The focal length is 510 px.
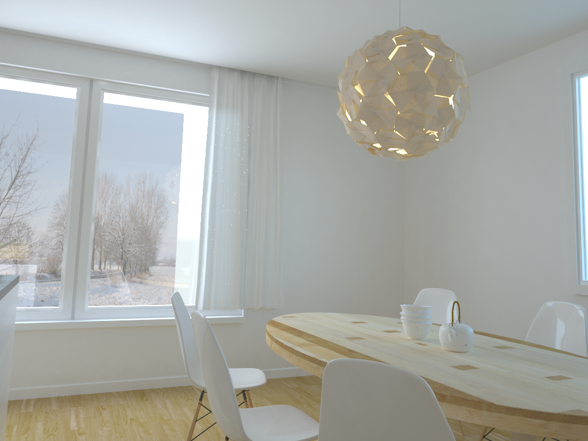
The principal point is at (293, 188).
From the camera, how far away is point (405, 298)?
512 centimetres

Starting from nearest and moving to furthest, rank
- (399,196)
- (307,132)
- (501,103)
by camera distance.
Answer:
(501,103)
(307,132)
(399,196)

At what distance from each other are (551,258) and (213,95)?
9.79 feet

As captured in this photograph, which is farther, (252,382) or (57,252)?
(57,252)

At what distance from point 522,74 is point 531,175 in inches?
31.9

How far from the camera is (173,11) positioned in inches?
135

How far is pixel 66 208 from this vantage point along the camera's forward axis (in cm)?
400

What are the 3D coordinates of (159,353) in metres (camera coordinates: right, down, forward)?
(-1.09, 1.33, 4.10)

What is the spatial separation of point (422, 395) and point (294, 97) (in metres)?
3.97

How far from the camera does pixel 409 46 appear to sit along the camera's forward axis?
224 centimetres

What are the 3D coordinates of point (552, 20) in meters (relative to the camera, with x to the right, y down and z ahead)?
(1.72, -1.12, 3.39)

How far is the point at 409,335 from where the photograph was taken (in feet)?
8.05

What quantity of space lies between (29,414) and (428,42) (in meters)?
3.36

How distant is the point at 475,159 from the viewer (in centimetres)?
438

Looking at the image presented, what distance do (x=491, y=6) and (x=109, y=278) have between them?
3.42m

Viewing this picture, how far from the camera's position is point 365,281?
16.3ft

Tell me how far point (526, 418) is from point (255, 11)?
284 cm

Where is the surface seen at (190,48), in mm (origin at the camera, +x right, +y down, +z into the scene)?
(-827, -1117, 4057)

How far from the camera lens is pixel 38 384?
3729mm

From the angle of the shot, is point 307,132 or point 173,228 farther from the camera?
point 307,132

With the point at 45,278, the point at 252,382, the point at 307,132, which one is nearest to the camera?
the point at 252,382

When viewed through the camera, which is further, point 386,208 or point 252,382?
point 386,208

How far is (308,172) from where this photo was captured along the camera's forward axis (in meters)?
4.81
